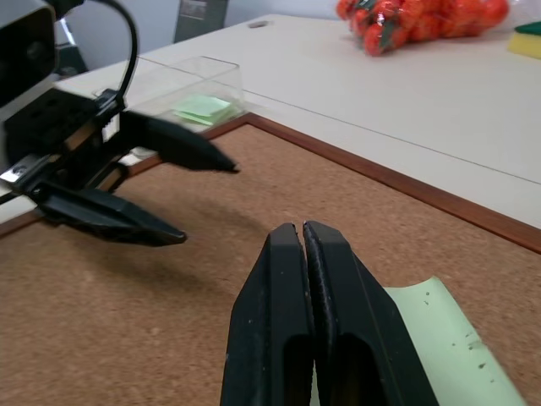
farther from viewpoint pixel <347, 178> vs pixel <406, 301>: pixel <347, 178>
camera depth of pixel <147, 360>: 15.7 cm
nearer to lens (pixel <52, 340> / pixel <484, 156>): pixel <52, 340>
